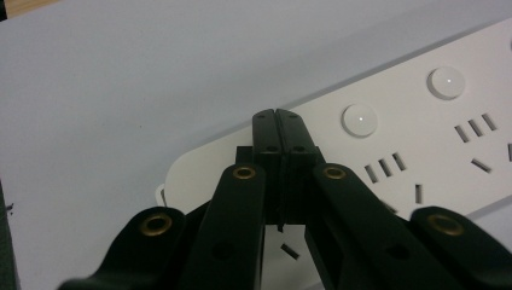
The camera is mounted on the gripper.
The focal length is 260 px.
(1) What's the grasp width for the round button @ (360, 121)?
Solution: 15 mm
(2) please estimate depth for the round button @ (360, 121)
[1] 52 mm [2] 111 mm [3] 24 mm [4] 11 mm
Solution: 2
